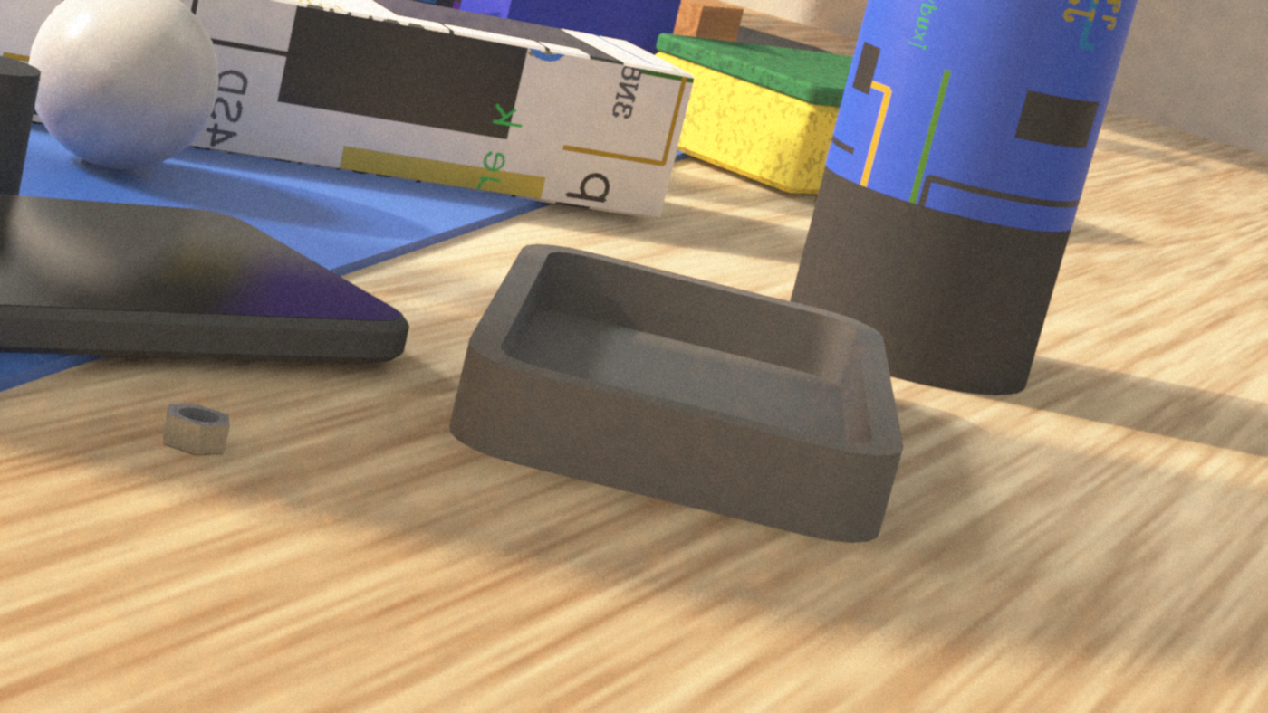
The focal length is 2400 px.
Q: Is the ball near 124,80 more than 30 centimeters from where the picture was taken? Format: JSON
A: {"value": true}
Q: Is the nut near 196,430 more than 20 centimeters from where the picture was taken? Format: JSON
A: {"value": true}
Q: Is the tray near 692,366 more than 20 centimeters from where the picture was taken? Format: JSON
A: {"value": true}
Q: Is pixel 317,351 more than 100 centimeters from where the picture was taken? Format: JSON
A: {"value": false}
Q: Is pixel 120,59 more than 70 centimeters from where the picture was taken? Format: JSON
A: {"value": false}
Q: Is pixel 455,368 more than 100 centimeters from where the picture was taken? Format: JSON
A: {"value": false}
